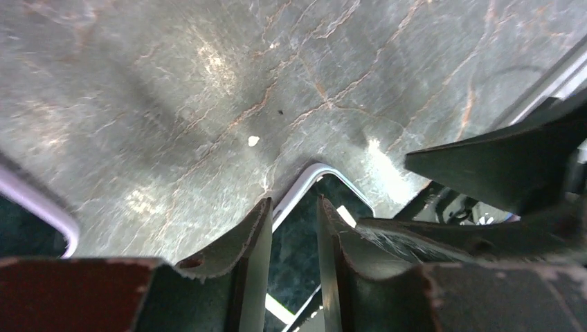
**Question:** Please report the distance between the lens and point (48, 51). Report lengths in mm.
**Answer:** 121

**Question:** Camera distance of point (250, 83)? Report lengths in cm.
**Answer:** 16.7

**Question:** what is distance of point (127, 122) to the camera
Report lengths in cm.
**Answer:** 14.4

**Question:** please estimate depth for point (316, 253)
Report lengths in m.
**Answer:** 0.229

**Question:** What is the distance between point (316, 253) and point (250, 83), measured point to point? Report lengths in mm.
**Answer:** 135

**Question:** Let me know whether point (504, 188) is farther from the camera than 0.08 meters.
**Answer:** yes

